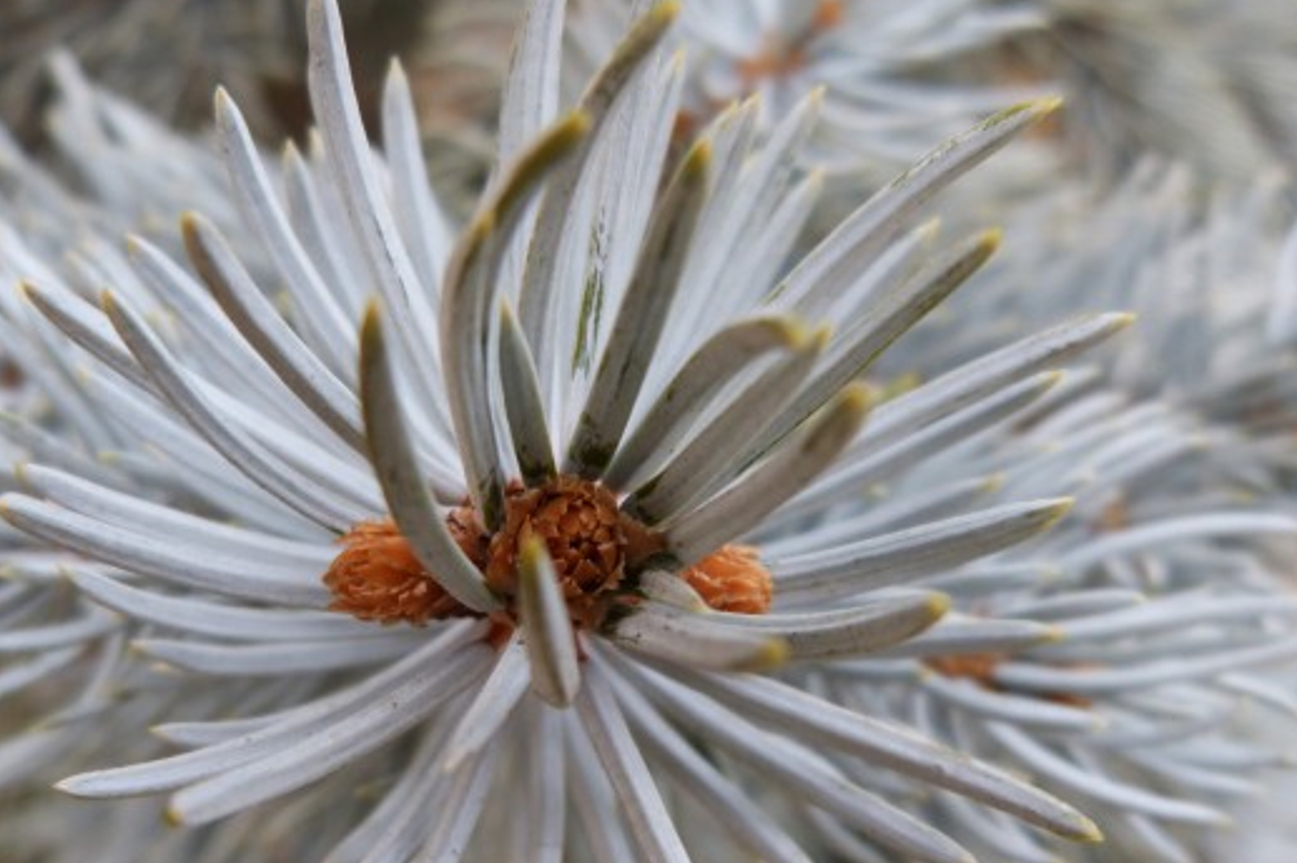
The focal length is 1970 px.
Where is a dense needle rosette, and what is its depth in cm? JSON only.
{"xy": [555, 495], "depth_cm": 7.3}
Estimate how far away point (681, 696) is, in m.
0.075
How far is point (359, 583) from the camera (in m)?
0.074
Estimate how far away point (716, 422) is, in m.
0.068
